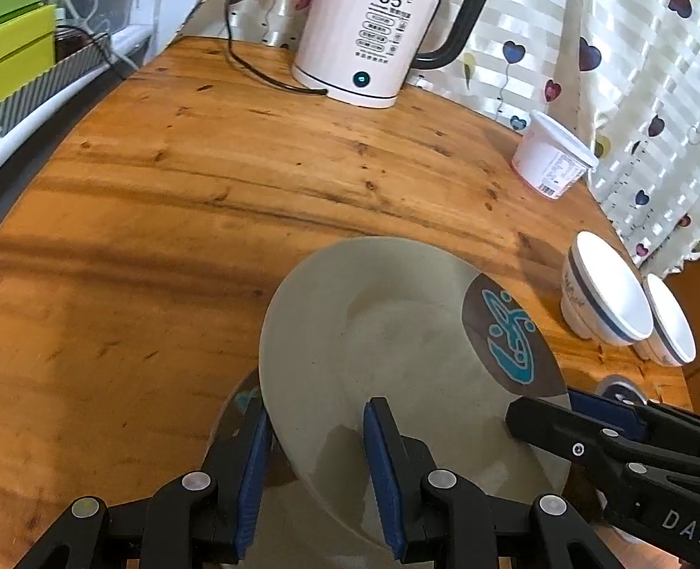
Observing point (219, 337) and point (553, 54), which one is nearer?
point (219, 337)

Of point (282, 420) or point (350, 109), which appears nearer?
point (282, 420)

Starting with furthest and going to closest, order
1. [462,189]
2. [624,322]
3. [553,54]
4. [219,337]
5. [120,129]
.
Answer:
[553,54]
[462,189]
[120,129]
[624,322]
[219,337]

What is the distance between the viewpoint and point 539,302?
306 millimetres

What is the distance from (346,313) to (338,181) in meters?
0.179

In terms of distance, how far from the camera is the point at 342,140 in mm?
350

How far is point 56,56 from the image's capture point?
0.285 m

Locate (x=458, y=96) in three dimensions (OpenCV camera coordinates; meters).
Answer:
(0.199, -0.337, 0.588)

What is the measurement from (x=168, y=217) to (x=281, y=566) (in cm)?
21.0

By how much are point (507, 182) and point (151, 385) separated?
17.68 inches

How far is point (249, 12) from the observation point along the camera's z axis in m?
0.477

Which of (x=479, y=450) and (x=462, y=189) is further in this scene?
(x=462, y=189)

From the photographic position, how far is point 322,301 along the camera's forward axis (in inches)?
5.73

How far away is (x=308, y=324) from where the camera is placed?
136mm

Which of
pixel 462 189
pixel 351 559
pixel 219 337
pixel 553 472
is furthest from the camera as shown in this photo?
pixel 462 189

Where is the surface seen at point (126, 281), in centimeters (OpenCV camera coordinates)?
(-12.5, -0.4, 18.4)

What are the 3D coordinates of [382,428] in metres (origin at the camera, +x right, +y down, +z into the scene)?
(0.010, 0.040, 0.099)

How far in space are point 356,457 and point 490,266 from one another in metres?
0.237

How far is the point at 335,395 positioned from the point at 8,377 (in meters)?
0.167

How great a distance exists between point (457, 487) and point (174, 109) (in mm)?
368

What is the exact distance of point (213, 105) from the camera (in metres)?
0.325

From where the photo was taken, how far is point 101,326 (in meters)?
0.163

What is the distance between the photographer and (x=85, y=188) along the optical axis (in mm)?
212
